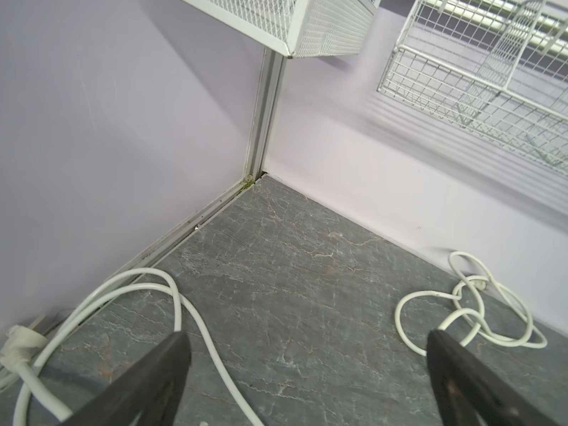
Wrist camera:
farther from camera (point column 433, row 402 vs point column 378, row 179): point column 378, row 179
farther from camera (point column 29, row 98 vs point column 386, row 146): point column 386, row 146
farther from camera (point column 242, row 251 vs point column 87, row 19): point column 242, row 251
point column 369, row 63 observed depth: 41.7 centimeters
